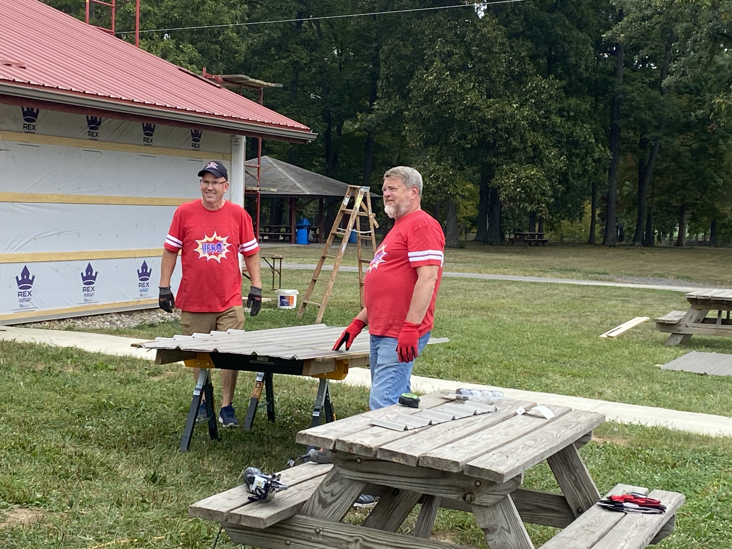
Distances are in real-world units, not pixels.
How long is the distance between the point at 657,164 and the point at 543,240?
10.7m

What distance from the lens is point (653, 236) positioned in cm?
6356

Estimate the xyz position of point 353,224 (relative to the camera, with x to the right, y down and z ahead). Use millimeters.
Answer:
(-193, -779, 13570)

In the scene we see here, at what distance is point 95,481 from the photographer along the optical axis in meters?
5.20

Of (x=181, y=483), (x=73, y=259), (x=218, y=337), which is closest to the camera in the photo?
(x=181, y=483)

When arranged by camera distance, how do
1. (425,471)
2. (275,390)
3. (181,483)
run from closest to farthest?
(425,471)
(181,483)
(275,390)

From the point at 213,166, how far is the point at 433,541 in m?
3.79

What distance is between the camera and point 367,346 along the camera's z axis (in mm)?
6059

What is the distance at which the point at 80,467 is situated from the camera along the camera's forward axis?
5402 millimetres

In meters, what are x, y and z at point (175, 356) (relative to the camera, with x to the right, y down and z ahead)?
(-1.28, 0.55, 5.84)

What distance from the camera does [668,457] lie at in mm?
6227

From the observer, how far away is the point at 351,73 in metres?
52.1

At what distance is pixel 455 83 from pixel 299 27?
49.3 ft

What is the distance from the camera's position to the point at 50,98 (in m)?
11.0

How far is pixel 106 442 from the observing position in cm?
606

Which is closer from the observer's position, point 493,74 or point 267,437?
point 267,437

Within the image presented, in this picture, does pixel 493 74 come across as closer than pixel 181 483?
No

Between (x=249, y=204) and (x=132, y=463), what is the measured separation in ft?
133

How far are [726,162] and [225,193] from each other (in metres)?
46.0

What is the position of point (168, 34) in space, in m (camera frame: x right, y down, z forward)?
(-10.24, -12.43, 45.25)

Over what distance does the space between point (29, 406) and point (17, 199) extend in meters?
5.65

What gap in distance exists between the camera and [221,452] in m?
5.95

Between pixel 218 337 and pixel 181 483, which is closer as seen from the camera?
pixel 181 483
